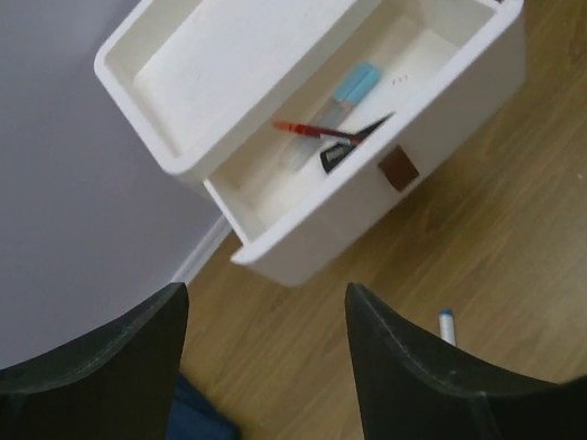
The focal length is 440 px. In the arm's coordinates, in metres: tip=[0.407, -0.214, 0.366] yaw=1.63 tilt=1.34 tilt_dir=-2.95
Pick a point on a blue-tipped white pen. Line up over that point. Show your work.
Blue-tipped white pen: at (446, 316)
Where the gripper would land: (455, 386)
Error right in the picture ≈ 0.002 m
Error up in the picture ≈ 0.068 m
Picture right, in the arm's axes = (cos(yaw), sin(yaw)) = (cos(1.63), sin(1.63)) = (-0.059, 0.998)
Picture up, in the arm's axes = (-sin(yaw), cos(yaw)) = (-0.998, -0.059)
Move = error right · picture right + error up · picture up = 0.002 · (-0.059, 0.998) + 0.068 · (-0.998, -0.059) = (-0.068, -0.002) m
Target = tip + move = (0.407, -0.214) + (-0.068, -0.002) = (0.339, -0.216) m
Distance to move = √((-0.068)² + (-0.002)²) = 0.068 m
Lined up before moving (within 0.02 m)? 0.068 ≥ 0.02, so no
